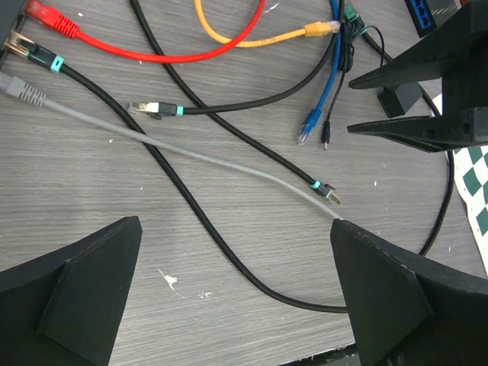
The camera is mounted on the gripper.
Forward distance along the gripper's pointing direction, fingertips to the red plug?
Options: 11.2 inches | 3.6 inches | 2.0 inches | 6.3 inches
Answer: 6.3 inches
